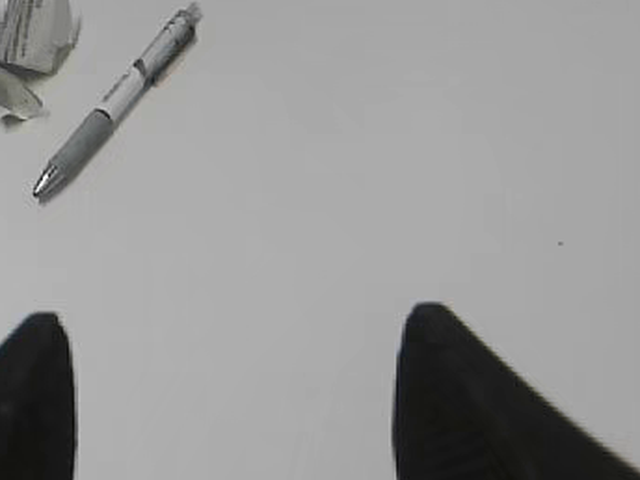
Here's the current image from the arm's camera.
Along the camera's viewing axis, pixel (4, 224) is 39.8 centimetres out.
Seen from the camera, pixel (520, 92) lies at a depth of 47.8 centimetres.
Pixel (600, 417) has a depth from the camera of 37.9 centimetres.
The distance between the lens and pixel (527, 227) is 42.8 centimetres.
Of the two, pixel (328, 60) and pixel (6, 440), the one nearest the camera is pixel (6, 440).
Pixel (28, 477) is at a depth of 9.7 centimetres.
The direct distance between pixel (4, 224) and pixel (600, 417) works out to 26.3 centimetres.
